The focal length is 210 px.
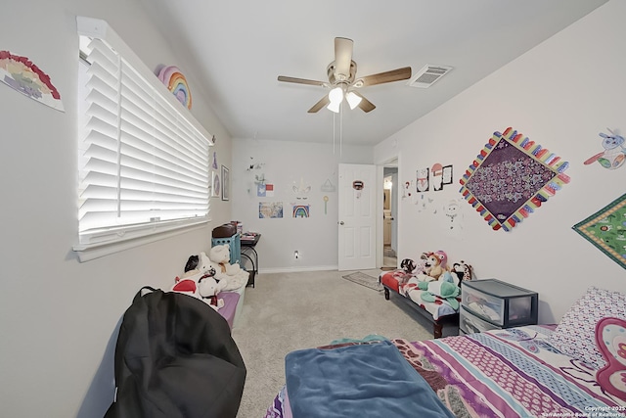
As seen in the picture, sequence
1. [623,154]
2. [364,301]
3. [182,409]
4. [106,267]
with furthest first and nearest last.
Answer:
[364,301] → [623,154] → [106,267] → [182,409]

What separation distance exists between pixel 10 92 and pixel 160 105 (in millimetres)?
932

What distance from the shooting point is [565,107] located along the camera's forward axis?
154cm

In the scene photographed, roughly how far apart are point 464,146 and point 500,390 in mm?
2251

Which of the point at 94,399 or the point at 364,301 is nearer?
the point at 94,399

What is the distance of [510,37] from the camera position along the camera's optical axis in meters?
1.61

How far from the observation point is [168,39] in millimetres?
1627

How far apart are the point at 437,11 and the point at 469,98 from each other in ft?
4.12

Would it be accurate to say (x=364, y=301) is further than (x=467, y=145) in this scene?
Yes

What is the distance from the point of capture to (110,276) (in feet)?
3.36

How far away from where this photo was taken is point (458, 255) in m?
2.45

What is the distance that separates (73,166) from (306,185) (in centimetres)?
343

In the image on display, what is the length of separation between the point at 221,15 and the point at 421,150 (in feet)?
9.05

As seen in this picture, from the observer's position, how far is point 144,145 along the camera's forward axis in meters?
1.31

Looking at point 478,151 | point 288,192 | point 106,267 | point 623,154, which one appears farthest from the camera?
point 288,192

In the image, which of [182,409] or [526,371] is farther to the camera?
[526,371]

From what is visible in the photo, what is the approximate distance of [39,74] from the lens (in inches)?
28.3

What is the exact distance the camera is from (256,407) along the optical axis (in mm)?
1354

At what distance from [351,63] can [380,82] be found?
273 millimetres

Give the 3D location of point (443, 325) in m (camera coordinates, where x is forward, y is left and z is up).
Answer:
(2.00, -1.22, -1.09)

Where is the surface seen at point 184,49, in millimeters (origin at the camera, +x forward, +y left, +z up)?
(1735, 1049, 1301)

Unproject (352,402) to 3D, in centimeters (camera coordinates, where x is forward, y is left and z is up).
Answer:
(79, -15, -72)

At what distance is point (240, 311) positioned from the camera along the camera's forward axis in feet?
7.98
